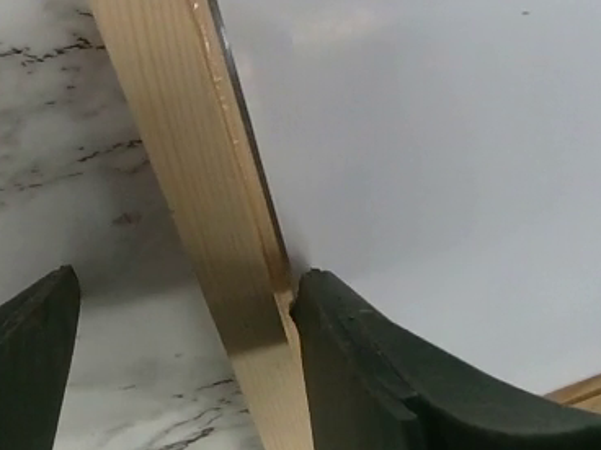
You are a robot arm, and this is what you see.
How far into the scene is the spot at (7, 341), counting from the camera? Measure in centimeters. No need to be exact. 9 centimeters, roughly.
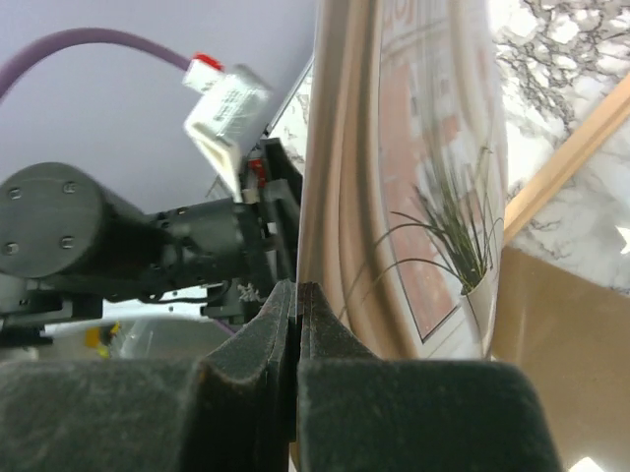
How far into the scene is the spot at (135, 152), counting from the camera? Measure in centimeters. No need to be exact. 61 centimeters, roughly.
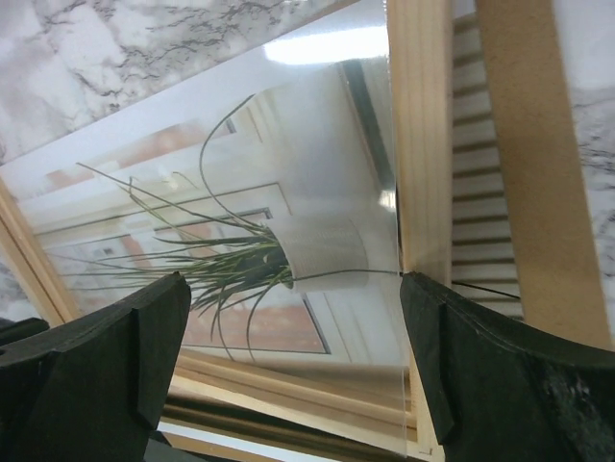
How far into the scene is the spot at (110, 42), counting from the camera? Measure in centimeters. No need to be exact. 18 centimeters, roughly.
